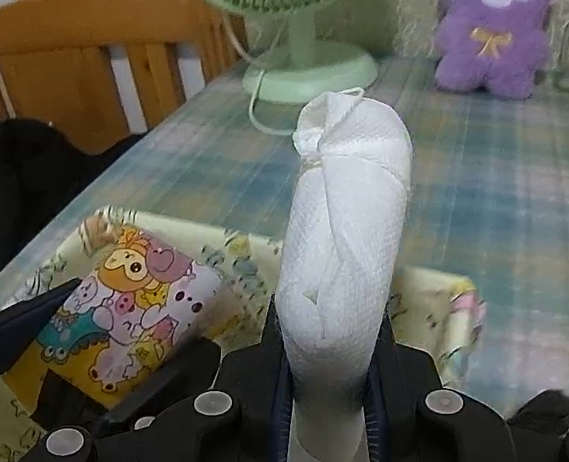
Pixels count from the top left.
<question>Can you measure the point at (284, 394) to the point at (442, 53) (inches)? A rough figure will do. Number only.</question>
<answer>21</answer>
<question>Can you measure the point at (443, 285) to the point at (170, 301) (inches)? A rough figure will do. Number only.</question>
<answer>4</answer>
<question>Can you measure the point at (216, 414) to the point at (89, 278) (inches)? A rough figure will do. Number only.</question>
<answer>4</answer>
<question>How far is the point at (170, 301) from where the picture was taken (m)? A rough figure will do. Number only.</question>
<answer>0.14</answer>
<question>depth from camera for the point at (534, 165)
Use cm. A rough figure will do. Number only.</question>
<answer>40</answer>
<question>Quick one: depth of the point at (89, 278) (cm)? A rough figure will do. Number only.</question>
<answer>15</answer>
